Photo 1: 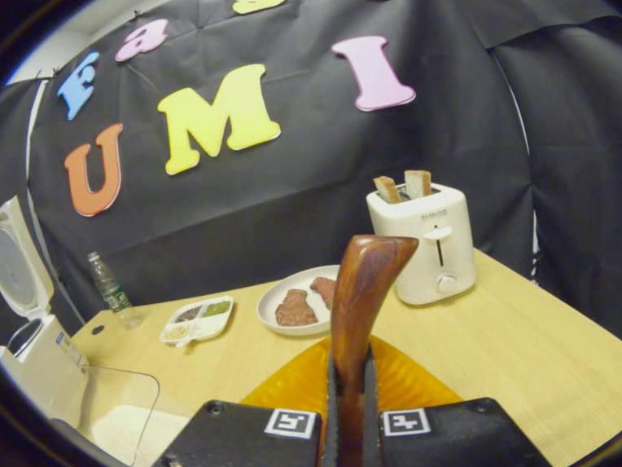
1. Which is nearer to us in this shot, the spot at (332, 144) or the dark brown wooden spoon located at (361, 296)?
dark brown wooden spoon located at (361, 296)
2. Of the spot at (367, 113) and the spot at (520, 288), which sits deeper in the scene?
spot at (367, 113)
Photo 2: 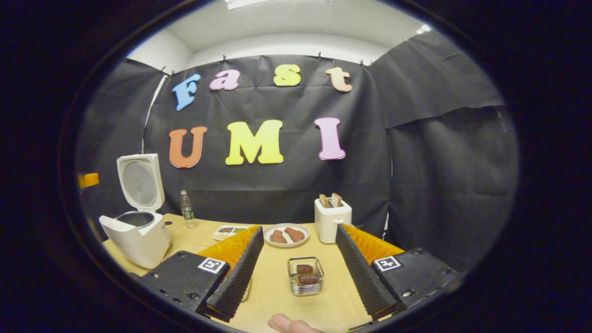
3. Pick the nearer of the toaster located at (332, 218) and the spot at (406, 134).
toaster located at (332, 218)
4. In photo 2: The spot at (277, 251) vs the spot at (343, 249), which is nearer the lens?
spot at (343, 249)
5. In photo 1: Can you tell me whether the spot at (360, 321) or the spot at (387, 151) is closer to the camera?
spot at (360, 321)
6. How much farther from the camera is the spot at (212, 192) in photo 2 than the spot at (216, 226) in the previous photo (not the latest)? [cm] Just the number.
11.0
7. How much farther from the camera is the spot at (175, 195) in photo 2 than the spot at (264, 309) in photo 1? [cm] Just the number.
25.9
